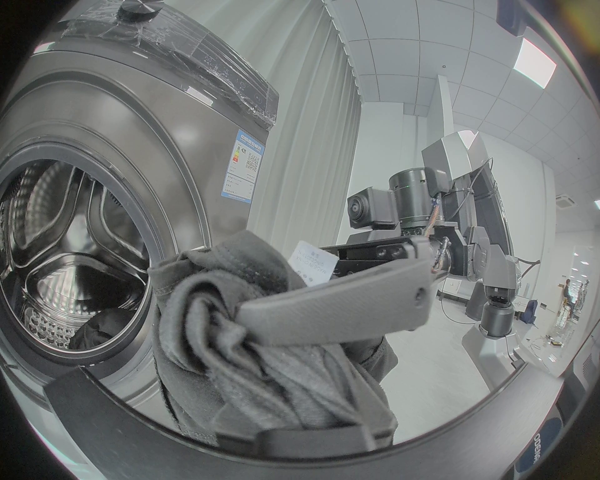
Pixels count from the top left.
distance camera the spot at (327, 179)
Report lengths in feet.
The spot at (327, 179) lies at roughly 5 ft from the camera.
How far is the spot at (335, 210) from me, looking through this camera (feet)?
Seen from the camera, the spot at (335, 210) lies at a depth of 7 ft.
Is the spot at (422, 222) more in the foreground than the spot at (432, 351)?
Yes.
Let me check the distance from the spot at (204, 188) to the spot at (432, 351). Report lengths in feet.
The real-world distance between the spot at (204, 188) and the spot at (432, 351) is approximately 4 ft.
How far away does the spot at (389, 131) sit from the point where this was shot (feet)?
From the lens, the spot at (389, 131) is about 7 ft away.
What margin of depth does the spot at (323, 172) have over the spot at (204, 188) (feet)?
The depth gap between the spot at (204, 188) and the farther spot at (323, 172) is 4 ft.
Estimate the real-world distance between the spot at (422, 222) and the spot at (323, 172). Report lengths in feet.
Measured in 3D, the distance from the spot at (422, 222) to the spot at (323, 172) is 5 ft.
